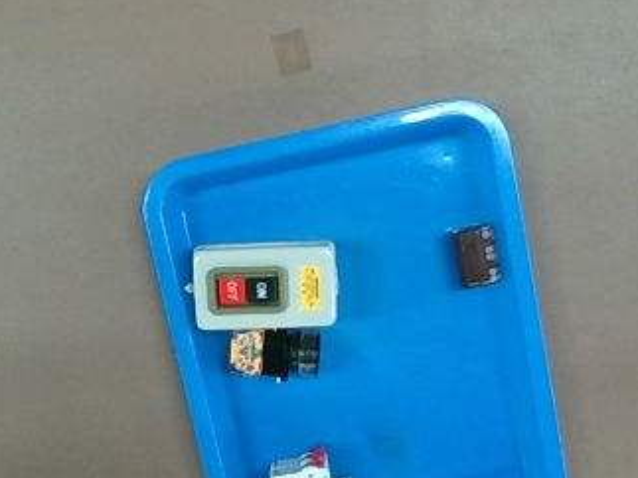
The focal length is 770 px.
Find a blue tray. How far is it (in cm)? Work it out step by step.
Pixel: (427, 403)
Edge pixels: (184, 386), (538, 308)
Size in pixels = sqrt((538 - 184)**2 + (386 - 308)**2) = 362 px
Actual size ~ 26.2 cm
Depth = focal length * actual size / size in pixels = 770 * 26.2 / 362 = 55.7 cm
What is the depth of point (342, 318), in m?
0.583
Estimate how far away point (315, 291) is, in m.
0.528
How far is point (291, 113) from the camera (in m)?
0.559
